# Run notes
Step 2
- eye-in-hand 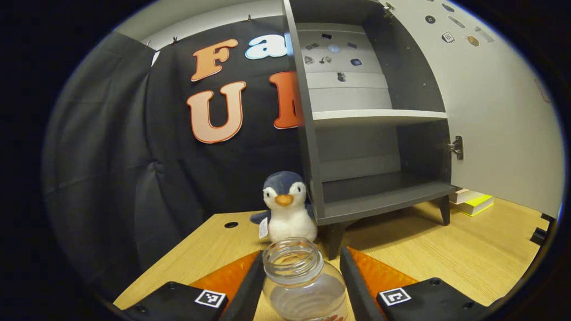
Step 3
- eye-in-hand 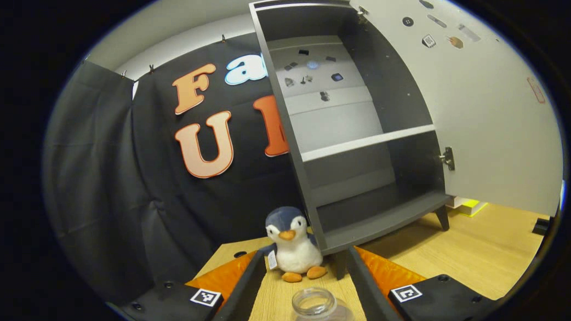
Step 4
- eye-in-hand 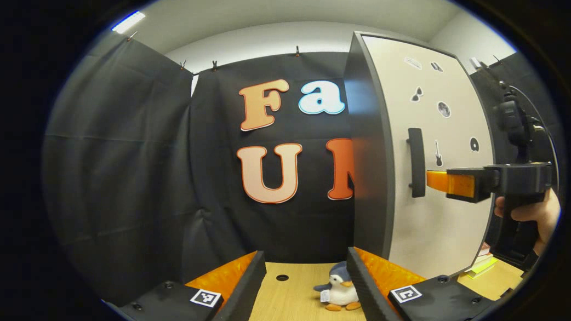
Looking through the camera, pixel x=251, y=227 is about 34.8 in away.
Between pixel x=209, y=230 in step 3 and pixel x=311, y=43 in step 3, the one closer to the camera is pixel x=311, y=43 in step 3.
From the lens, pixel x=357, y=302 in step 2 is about 2.5 in away.
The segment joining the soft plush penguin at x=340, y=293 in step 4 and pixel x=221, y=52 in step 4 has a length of 63.4 in.
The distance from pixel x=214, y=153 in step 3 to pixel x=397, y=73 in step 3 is 33.0 in.
